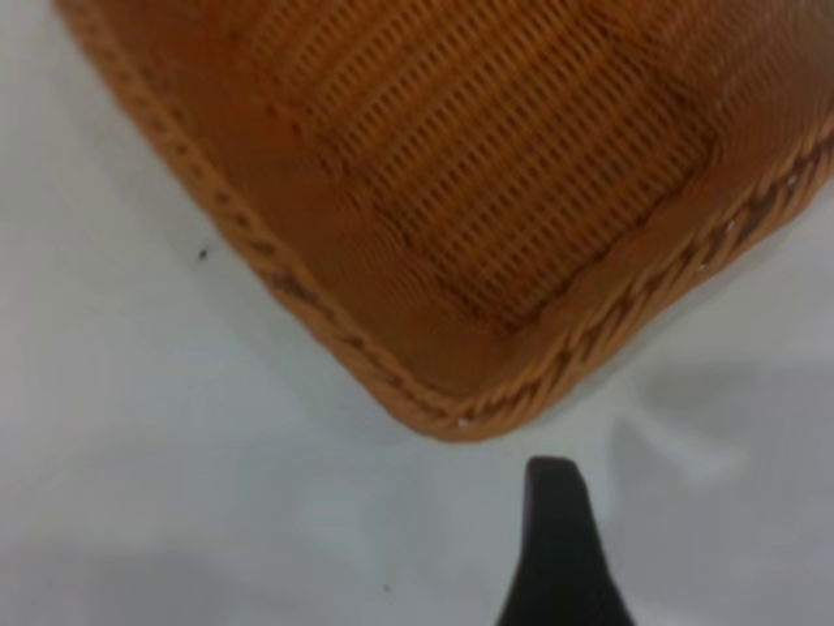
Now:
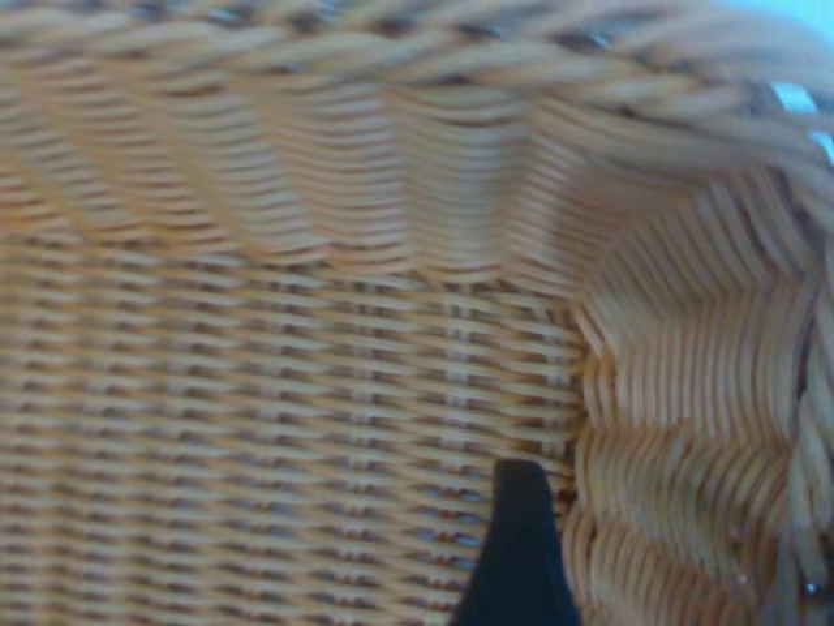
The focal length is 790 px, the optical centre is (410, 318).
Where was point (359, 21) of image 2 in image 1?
out of view
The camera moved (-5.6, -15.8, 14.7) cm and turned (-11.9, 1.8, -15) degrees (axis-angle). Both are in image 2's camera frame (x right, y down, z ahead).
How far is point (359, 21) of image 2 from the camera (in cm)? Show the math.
Match in image 1: out of view, so can't triangulate
Depth: about 11.5 cm
